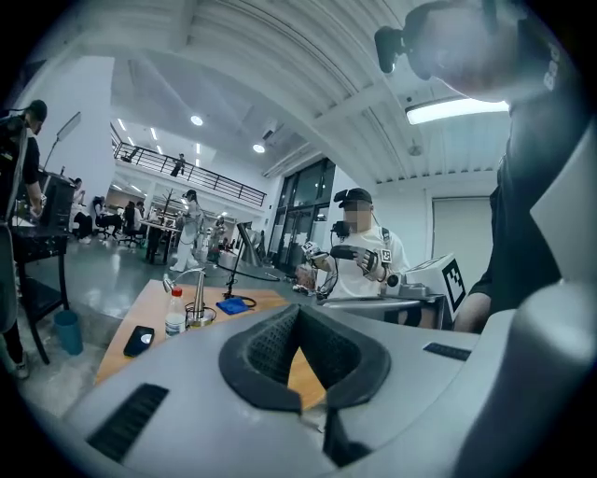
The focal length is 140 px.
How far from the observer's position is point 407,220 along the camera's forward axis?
2226 mm

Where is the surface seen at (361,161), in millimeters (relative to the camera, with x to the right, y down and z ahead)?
(1089, -1332, 2171)

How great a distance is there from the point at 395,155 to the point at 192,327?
9.405 ft

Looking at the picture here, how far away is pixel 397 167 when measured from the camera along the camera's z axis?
6.670ft

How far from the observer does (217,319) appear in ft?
1.907

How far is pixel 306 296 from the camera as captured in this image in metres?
2.852

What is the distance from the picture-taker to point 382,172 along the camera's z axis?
2290mm

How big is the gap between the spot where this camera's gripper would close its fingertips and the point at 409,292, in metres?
0.128

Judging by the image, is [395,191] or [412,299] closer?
[412,299]

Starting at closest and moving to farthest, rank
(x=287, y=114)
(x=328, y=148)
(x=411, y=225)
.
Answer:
(x=287, y=114) < (x=328, y=148) < (x=411, y=225)

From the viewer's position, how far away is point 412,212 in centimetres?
216.6

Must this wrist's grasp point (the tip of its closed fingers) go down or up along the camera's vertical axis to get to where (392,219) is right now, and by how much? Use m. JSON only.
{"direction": "up", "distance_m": 0.391}

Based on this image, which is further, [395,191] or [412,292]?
[395,191]

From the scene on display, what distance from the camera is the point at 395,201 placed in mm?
2419

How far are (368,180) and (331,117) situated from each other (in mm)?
1498

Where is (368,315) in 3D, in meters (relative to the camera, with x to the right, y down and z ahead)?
(0.067, 0.074, 0.117)

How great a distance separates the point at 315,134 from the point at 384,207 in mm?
1952

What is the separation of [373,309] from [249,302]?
0.966 metres

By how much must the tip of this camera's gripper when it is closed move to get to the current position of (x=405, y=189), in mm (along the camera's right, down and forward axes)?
(2036, -983, 2154)

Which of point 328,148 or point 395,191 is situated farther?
point 395,191

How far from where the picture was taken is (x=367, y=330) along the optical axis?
60mm

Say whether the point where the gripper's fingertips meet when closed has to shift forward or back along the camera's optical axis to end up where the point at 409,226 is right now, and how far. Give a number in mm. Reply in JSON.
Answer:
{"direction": "forward", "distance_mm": 2064}

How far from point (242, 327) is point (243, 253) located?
34.72 inches

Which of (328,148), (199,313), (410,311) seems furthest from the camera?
(328,148)

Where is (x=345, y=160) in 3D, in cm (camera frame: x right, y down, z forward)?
(72.0, -119.3, 196.3)

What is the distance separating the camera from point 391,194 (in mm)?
2498

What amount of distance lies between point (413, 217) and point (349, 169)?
146.9 cm
